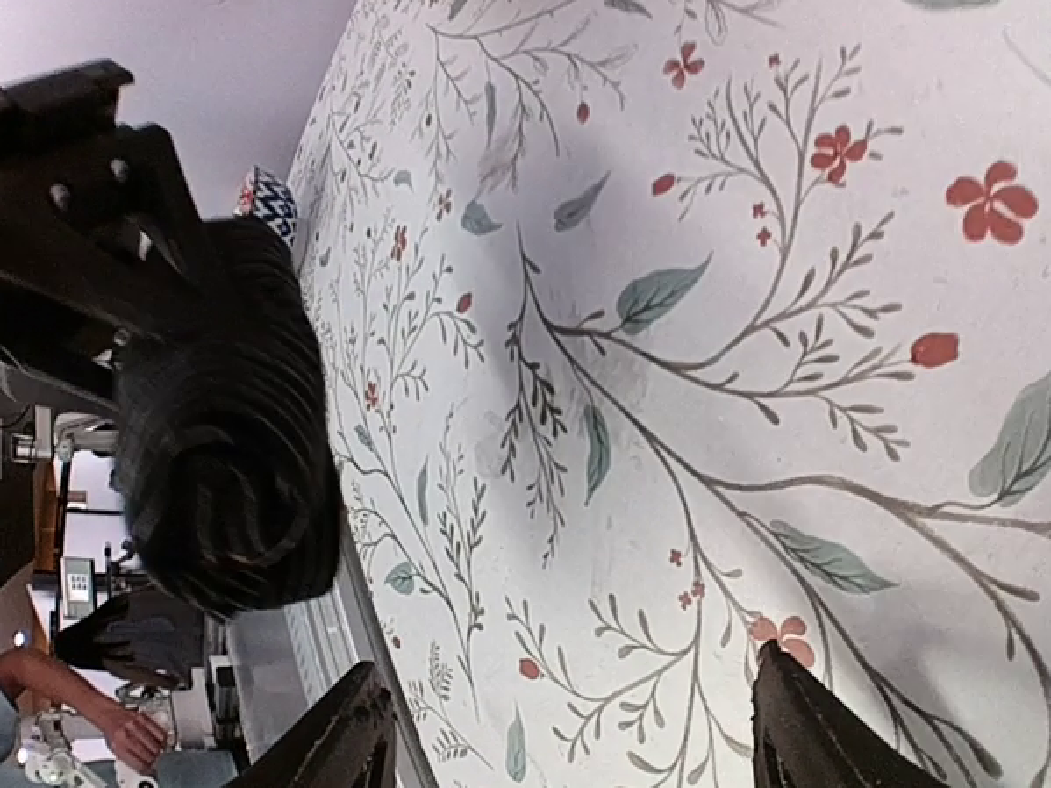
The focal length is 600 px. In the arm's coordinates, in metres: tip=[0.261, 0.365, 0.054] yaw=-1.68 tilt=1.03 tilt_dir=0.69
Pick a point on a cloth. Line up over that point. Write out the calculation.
Cloth: pixel (228, 483)
Going straight down, the gripper lands at: (727, 641)
Offset right in the image ~ -0.047 m
Offset up in the image ~ 0.036 m
Image right, in the arm's axes = (cos(yaw), sin(yaw)) = (cos(-1.68), sin(-1.68)) = (-0.109, -0.994)
Image up, in the arm's axes = (-sin(yaw), cos(yaw)) = (0.994, -0.109)
Move = offset right * image right + offset up * image up = -0.047 * (-0.109, -0.994) + 0.036 * (0.994, -0.109) = (0.041, 0.043) m
Goal = tip + move = (0.261, 0.365) + (0.041, 0.043) = (0.302, 0.408) m
Length of the move = sqrt(0.041**2 + 0.043**2) = 0.059 m
Lined up already (within 0.02 m)? 0.059 >= 0.02, so no
